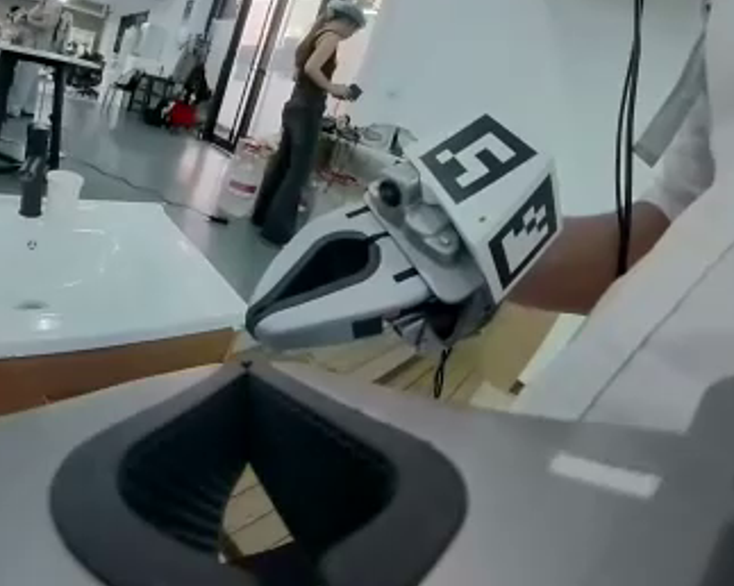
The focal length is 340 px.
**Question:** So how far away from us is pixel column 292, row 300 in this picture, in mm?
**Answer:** 201 mm

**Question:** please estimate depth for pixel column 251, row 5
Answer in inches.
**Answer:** 120.8 in

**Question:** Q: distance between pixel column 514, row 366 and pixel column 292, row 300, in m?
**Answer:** 2.699 m

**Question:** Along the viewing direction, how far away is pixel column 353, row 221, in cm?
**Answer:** 22.9 cm

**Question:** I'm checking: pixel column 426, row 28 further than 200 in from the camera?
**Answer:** No

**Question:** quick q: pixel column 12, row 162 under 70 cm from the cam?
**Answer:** No

